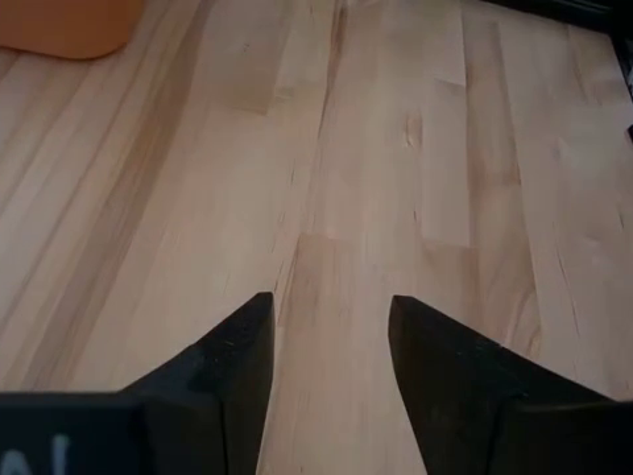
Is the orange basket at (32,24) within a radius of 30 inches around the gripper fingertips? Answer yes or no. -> yes
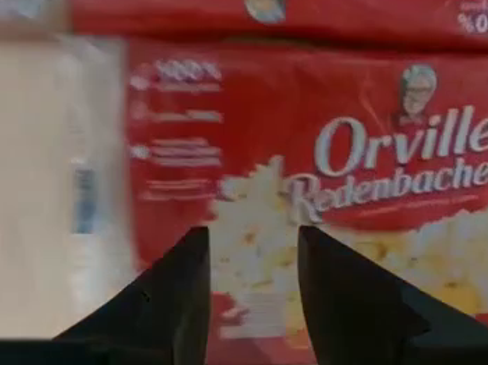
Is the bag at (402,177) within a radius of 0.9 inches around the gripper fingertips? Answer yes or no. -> no
